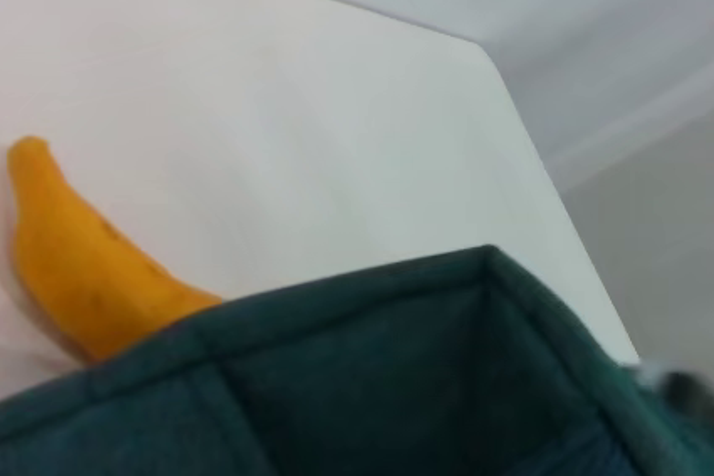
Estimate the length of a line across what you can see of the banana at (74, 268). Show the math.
Actual size ≈ 3.7 cm
Edge pixels: (39, 309), (113, 226)
Apparent size = sqrt((113 - 39)^2 + (309 - 226)^2) = 111 px
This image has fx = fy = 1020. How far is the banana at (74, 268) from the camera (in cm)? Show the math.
Depth = focal length * actual size / apparent size = 1020 * 3.7 / 111 = 34.0 cm
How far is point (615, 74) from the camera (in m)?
1.146
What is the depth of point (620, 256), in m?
1.709
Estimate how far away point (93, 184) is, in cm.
40.3
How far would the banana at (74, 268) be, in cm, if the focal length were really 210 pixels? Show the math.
Depth = focal length * actual size / apparent size = 210 * 3.7 / 111 = 7.0 cm
